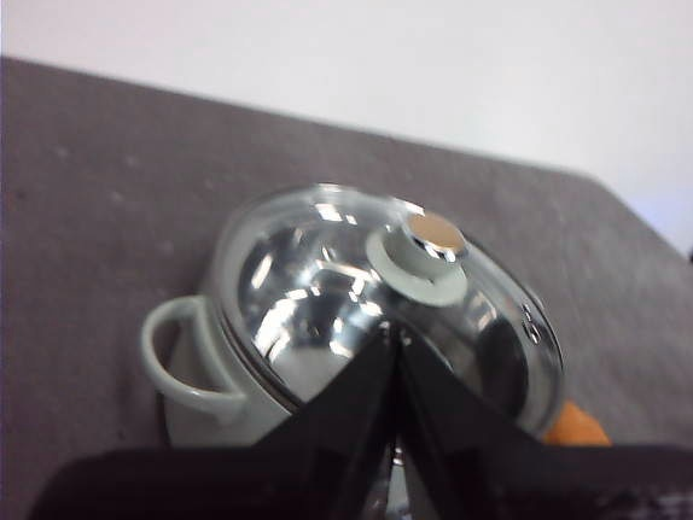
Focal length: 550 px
- the small chrome-capped knob @ (417, 257) width estimate: 0.054m
